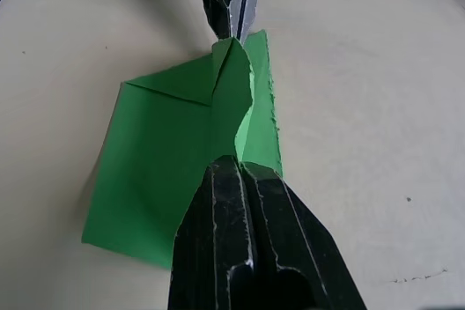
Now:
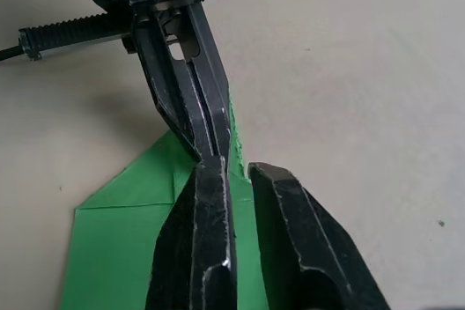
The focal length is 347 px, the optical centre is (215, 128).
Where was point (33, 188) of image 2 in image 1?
[83, 37]
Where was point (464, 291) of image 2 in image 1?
[412, 248]
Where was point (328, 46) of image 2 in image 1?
[358, 48]
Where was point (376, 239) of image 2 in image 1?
[356, 189]
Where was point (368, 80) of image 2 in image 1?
[381, 85]
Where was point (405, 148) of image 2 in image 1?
[396, 141]
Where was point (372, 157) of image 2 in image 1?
[368, 136]
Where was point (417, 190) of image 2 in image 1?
[396, 171]
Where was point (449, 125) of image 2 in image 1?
[434, 141]
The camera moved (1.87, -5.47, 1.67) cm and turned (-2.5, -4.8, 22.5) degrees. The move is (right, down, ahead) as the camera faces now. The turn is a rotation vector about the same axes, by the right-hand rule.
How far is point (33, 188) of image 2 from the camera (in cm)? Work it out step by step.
Match in image 1: (83, 37)
Lens distortion: small
Without the rotation = (83, 37) rotated by (2.5, 4.8, -22.5) degrees = (87, 75)
Shift in y = 75 − 188 = -113 px
Pixels from centre = 75 − 128 = -53 px
Depth = (focal length × move down − pixels from centre × move ahead) / shift = (347 × (-5.47) − (-53) × 1.67) / (-113) = (-1898.09 − (-88.51)) / (-113) = -1809.58 / (-113) = 16.0 cm
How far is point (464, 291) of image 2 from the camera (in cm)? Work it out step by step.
Match in image 1: (412, 248)
Lens distortion: small
Without the rotation = (412, 248) rotated by (2.5, 4.8, -22.5) degrees = (480, 144)
Shift in y = 144 − 291 = -147 px
Pixels from centre = 144 − 128 = 16 px
Depth = (focal length × move down − pixels from centre × move ahead) / shift = (347 × (-5.47) − 16 × 1.67) / (-147) = (-1898.09 − 26.72) / (-147) = -1924.81 / (-147) = 13.1 cm
